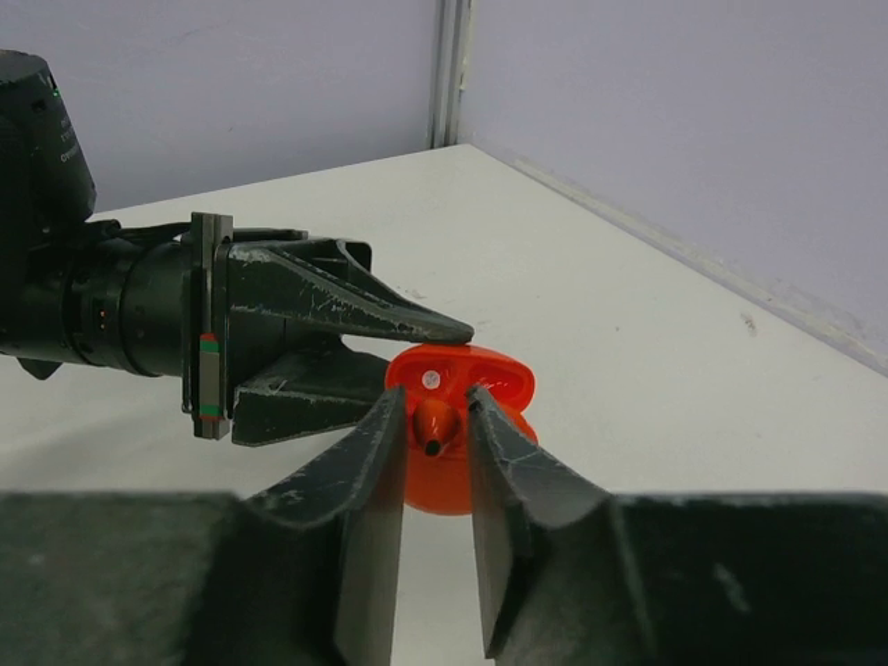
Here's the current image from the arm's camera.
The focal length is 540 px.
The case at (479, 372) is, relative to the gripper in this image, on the right.
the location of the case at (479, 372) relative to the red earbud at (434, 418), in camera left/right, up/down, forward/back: 1.4 cm right, 1.3 cm up and 1.0 cm forward
